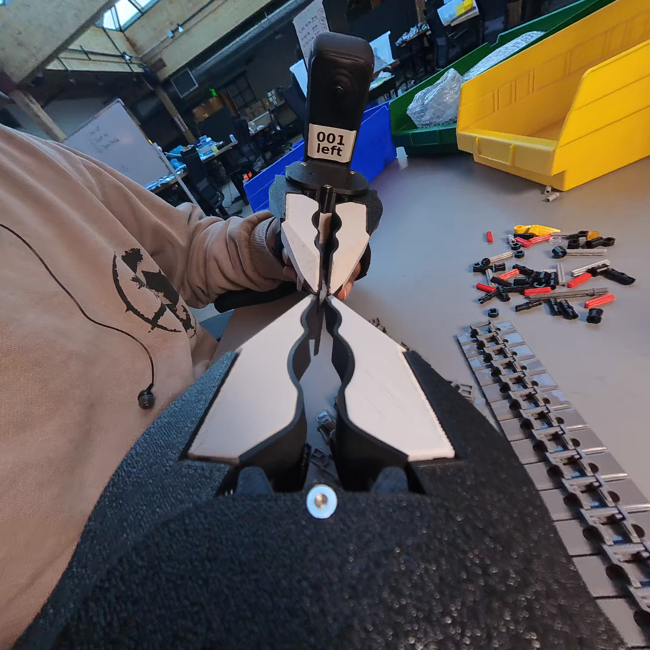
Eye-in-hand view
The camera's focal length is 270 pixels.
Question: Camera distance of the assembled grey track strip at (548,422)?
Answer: 5.9 inches

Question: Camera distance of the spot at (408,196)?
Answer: 17.4 inches

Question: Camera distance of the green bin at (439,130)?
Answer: 17.7 inches

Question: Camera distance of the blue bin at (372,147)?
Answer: 21.2 inches

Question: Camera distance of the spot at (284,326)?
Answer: 4.3 inches

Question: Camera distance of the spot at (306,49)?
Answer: 69.7 inches

